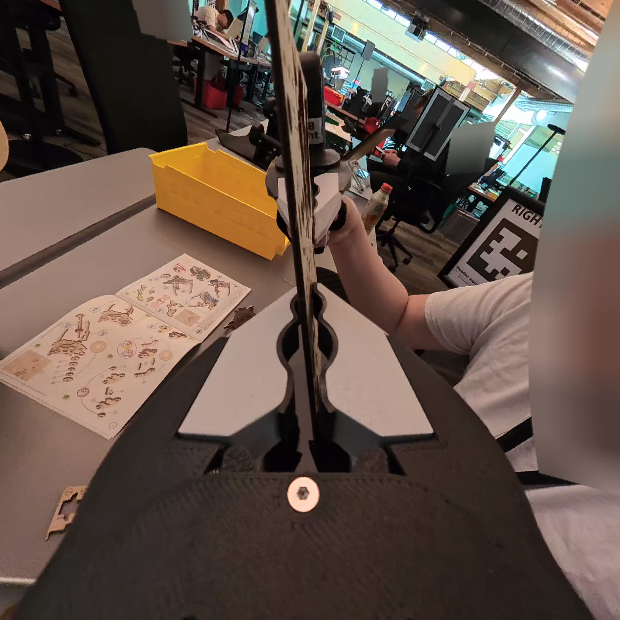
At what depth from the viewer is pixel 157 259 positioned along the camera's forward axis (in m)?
0.462

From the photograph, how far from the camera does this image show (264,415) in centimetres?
6.9

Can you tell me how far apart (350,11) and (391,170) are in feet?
17.084

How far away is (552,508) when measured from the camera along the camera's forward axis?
24.6 centimetres

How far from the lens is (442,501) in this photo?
0.160ft

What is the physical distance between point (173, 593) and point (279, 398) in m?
0.040

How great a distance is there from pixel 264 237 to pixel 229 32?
4473 millimetres

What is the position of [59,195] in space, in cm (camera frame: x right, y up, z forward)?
(-44.6, 20.4, 47.8)

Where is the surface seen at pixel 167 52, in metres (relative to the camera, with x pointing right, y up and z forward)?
(-0.509, 0.922, 0.960)

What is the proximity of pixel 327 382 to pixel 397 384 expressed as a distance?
0.067 feet

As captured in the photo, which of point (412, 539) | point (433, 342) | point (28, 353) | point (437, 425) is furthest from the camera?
point (433, 342)

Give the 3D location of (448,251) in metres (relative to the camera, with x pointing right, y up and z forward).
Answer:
(1.889, 0.777, 3.571)

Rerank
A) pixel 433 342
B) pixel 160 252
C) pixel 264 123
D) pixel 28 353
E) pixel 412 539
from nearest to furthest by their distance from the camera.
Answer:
pixel 412 539
pixel 28 353
pixel 433 342
pixel 160 252
pixel 264 123

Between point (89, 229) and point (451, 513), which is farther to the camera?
point (89, 229)

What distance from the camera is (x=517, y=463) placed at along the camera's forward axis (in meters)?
0.288

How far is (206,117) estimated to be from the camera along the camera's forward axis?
364.4 cm

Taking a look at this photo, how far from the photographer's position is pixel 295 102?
9.0 cm

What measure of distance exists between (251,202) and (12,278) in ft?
1.629

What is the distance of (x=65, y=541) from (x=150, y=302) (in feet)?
1.294

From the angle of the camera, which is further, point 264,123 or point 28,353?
point 264,123

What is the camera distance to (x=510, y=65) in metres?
4.675

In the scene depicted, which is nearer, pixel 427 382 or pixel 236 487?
pixel 236 487

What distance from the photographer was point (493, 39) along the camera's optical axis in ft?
14.636
